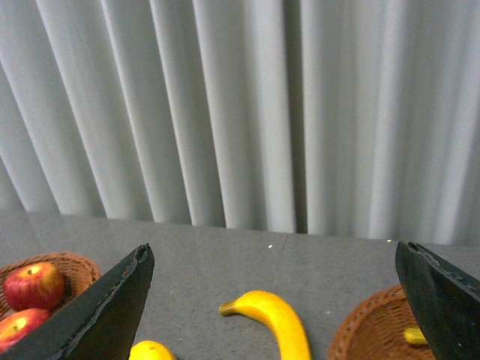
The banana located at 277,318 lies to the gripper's right.
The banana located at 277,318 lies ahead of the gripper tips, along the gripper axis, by 6 inches.
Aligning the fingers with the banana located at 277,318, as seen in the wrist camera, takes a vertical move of 10 inches down.
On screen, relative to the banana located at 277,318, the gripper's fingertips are higher.
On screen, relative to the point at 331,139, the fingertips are lower.
